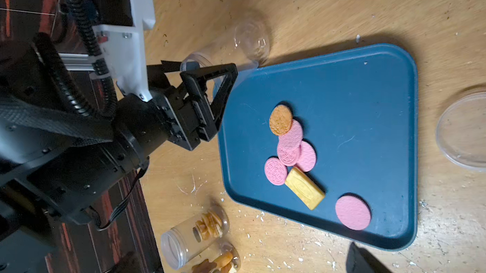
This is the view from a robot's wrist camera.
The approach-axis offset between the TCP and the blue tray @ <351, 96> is 20.2 cm.
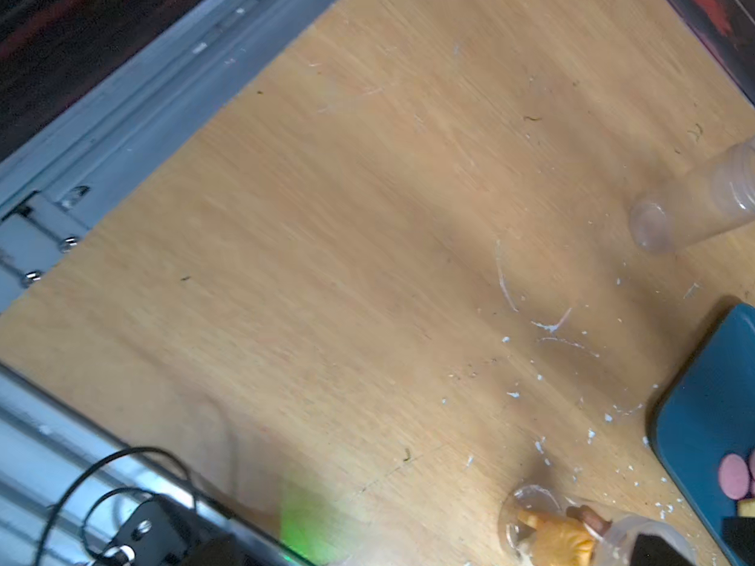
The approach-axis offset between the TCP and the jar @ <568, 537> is 11.7 cm.
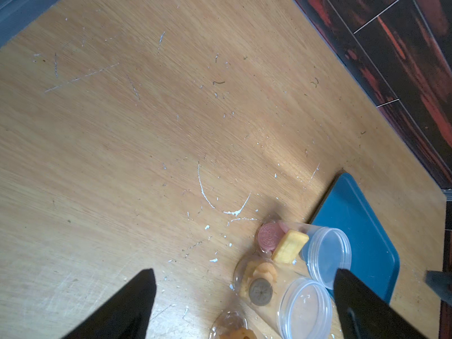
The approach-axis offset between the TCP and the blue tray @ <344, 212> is 27.8 cm.
